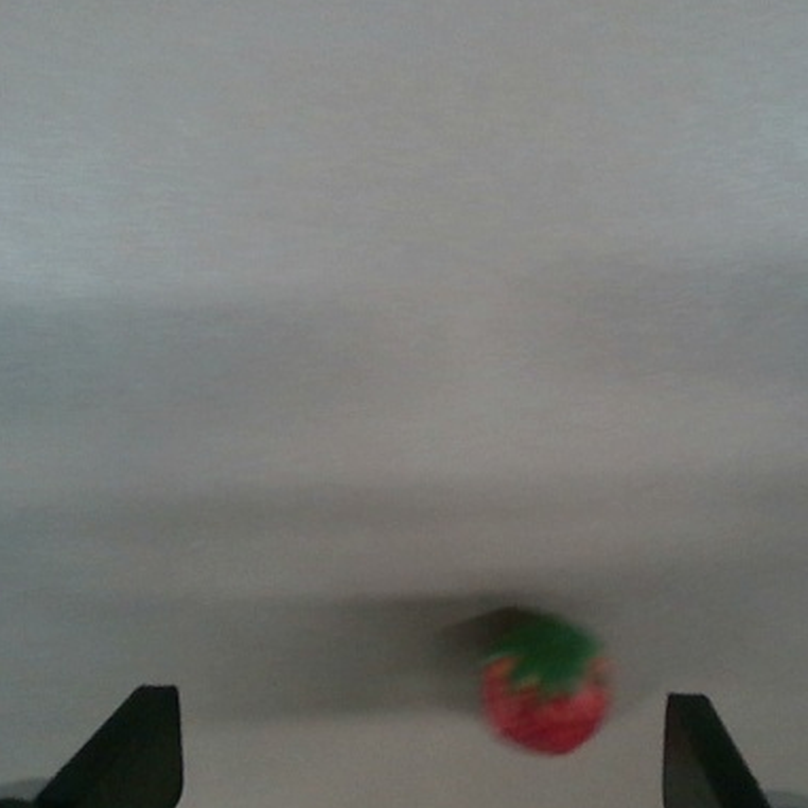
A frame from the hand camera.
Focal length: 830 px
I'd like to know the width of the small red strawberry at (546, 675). Close to 3 centimetres.
